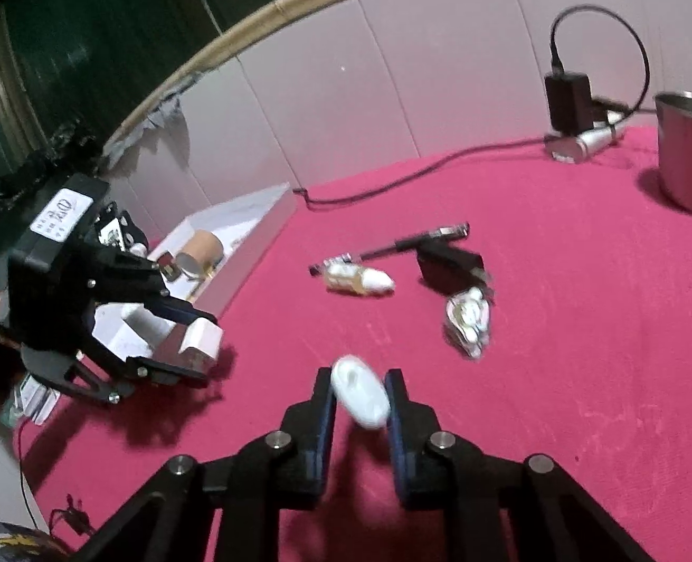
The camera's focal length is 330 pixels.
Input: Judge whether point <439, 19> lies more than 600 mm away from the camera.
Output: no
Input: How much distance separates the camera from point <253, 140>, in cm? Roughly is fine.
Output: 47 cm
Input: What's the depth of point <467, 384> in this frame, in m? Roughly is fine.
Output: 0.16 m
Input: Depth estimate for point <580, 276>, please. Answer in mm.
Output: 171 mm
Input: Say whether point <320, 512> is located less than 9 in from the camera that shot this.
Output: yes
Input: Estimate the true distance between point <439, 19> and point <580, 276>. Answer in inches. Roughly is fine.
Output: 14 in
